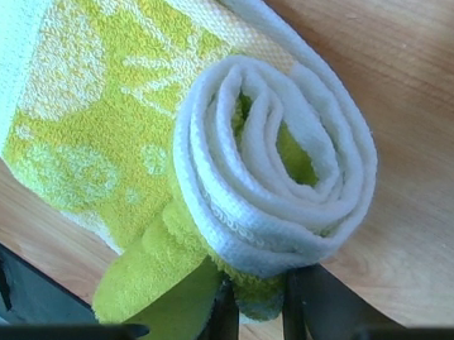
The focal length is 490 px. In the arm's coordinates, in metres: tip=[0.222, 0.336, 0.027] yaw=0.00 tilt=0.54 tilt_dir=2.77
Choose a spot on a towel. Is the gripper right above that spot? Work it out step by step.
Towel: pixel (113, 32)
Spot straight below the gripper: (284, 208)
Offset right in the picture ~ -0.041 m
Offset up in the picture ~ 0.058 m
Picture right, in the arm's axes = (cos(yaw), sin(yaw)) = (cos(0.00), sin(0.00)) = (1.000, 0.000)
Picture up, in the arm's axes = (-sin(yaw), cos(yaw)) = (0.000, 1.000)
Move = offset right * picture right + offset up * picture up = -0.041 * (1.000, 0.000) + 0.058 * (0.000, 1.000) = (-0.041, 0.058) m
Target = tip + move = (0.222, 0.336) + (-0.041, 0.058) = (0.181, 0.394) m
Length of the move = sqrt((-0.041)**2 + 0.058**2) = 0.071 m
Lined up (within 0.02 m)? 0.071 >= 0.02, so no
